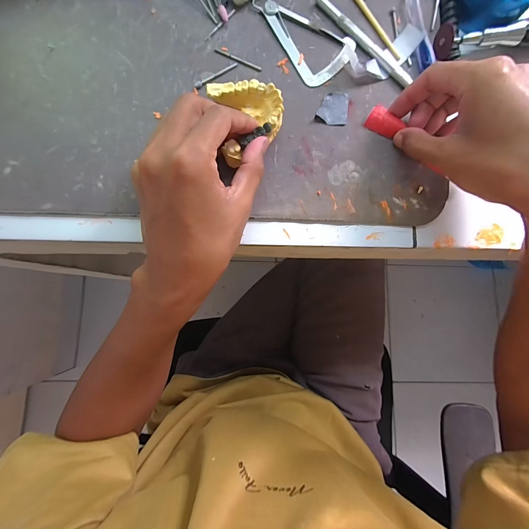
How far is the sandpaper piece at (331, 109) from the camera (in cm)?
24.9
